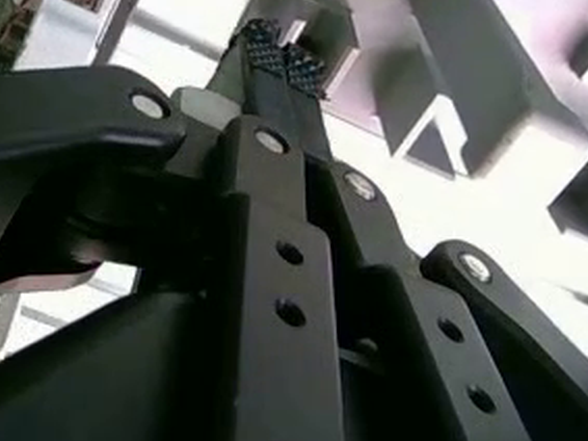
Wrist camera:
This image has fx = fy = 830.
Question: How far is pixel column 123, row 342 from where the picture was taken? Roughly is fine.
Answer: 8 cm

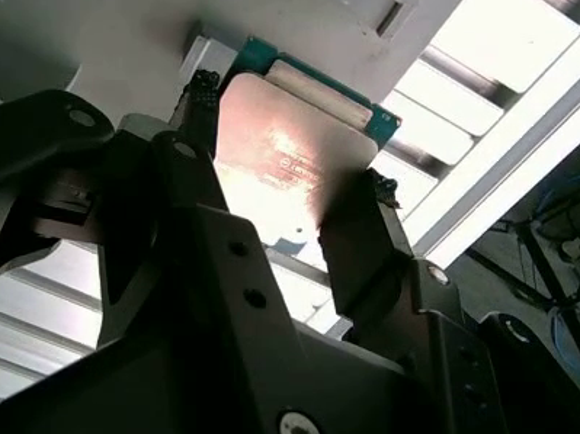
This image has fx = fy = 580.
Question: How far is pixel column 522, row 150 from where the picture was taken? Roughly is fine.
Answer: 25 cm

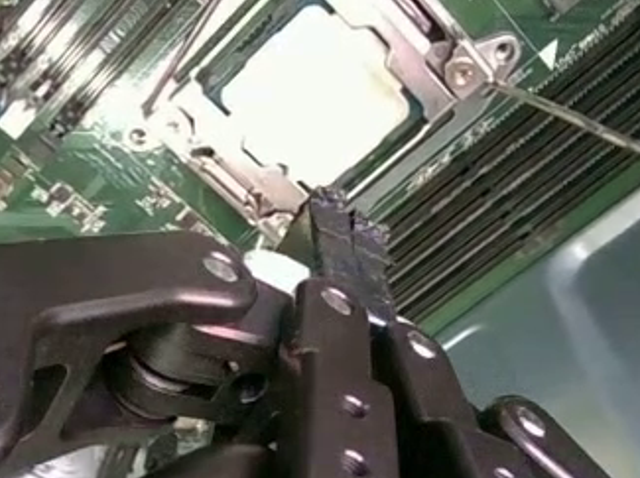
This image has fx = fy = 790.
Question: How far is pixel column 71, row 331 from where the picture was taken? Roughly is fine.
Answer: 9 cm

